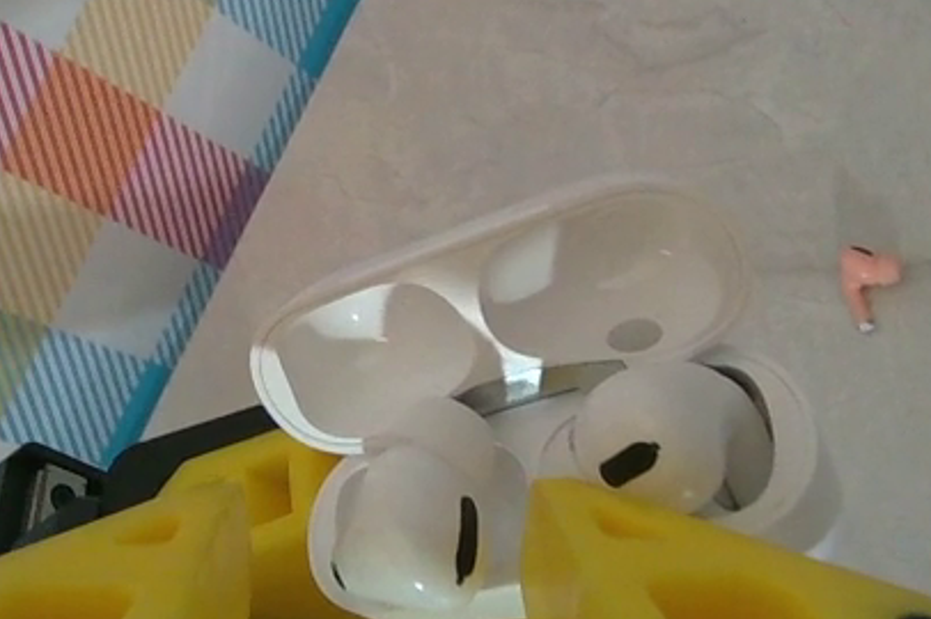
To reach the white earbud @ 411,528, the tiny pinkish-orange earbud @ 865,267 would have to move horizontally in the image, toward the left.
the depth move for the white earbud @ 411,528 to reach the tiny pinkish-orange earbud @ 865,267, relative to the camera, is farther
